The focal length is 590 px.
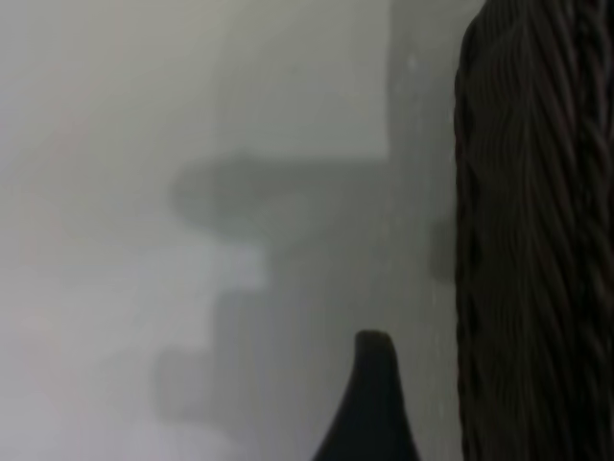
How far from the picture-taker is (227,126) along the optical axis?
235 mm

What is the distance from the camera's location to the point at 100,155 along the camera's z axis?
9.18 inches

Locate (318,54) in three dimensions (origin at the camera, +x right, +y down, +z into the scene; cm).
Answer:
(0.2, -7.3, 23.6)

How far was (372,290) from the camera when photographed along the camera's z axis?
23.6cm

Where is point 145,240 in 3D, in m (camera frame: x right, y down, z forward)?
(-0.067, 0.001, 0.234)

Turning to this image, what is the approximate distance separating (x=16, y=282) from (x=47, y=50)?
92mm

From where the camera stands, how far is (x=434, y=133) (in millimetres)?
237

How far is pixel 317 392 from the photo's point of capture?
0.235 metres

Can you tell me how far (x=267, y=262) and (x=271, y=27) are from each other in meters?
0.094

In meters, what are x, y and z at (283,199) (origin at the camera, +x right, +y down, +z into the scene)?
(-0.012, -0.015, 0.235)

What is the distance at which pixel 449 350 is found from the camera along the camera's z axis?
0.769 ft

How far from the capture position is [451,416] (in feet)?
0.772

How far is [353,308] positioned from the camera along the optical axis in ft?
0.774

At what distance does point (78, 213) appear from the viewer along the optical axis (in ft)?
0.764

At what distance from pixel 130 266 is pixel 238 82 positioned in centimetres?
8.5

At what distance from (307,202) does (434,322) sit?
0.230 feet

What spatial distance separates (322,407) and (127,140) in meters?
0.131

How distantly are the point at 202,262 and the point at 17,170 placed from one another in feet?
0.264
